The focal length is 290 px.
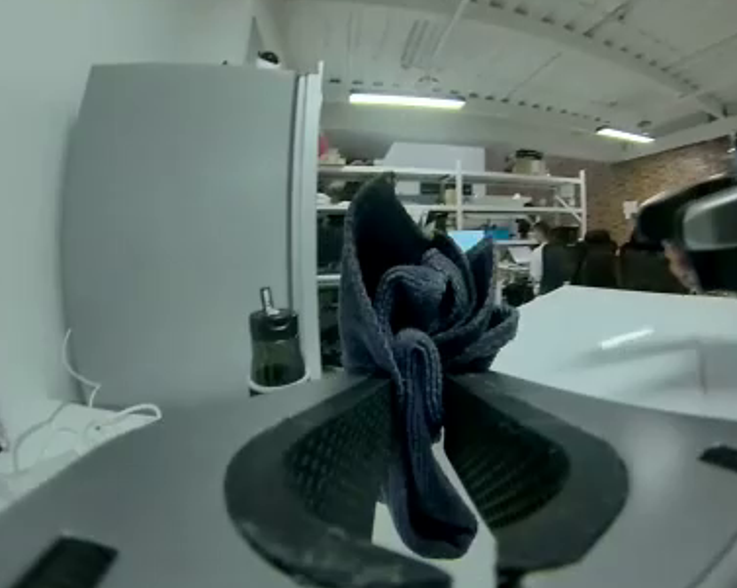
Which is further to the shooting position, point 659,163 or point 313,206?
point 659,163

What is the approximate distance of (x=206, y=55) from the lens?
3.144 feet

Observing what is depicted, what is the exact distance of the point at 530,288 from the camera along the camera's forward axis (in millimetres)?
2738

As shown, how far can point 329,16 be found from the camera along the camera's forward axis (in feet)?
5.732

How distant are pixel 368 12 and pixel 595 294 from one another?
8.461 feet

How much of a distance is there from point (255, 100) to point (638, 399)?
747 mm

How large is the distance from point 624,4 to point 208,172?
292.0 cm

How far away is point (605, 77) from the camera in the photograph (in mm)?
2016

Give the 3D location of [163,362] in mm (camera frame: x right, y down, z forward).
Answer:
(-429, 157, 585)

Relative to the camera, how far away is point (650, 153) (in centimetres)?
309.4

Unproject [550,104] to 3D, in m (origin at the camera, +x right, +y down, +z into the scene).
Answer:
(2.390, -2.457, 2.908)

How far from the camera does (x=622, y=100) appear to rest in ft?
7.815

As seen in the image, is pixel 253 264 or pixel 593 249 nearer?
pixel 253 264

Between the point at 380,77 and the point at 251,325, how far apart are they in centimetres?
333.7

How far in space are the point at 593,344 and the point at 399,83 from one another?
140.20 inches

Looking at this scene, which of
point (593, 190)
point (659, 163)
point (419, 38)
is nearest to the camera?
point (419, 38)

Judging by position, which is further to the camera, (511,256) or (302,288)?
(511,256)

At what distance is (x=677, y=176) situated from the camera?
2766 millimetres

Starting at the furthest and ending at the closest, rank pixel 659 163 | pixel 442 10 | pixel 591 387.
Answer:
pixel 659 163
pixel 442 10
pixel 591 387

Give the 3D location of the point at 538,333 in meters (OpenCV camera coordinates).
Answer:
(0.184, 0.050, 0.296)

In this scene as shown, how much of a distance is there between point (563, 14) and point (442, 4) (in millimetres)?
1041

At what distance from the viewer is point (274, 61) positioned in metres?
0.677

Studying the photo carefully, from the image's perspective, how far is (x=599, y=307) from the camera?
34.8cm
